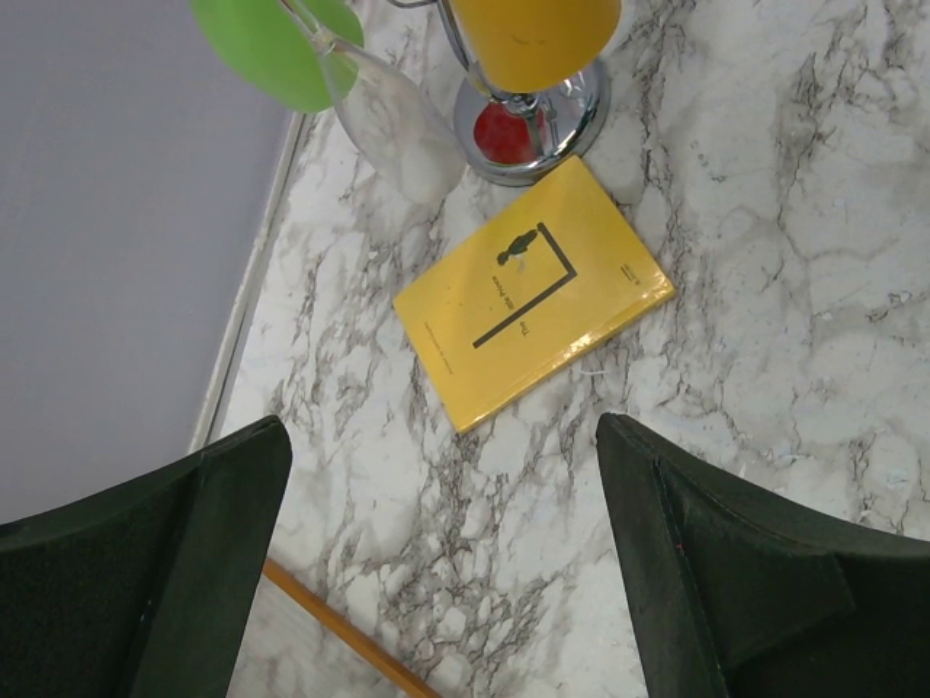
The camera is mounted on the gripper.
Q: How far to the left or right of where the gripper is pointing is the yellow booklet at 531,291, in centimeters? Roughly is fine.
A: right by 6 centimeters
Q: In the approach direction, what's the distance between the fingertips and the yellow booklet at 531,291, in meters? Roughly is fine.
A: ~0.27 meters
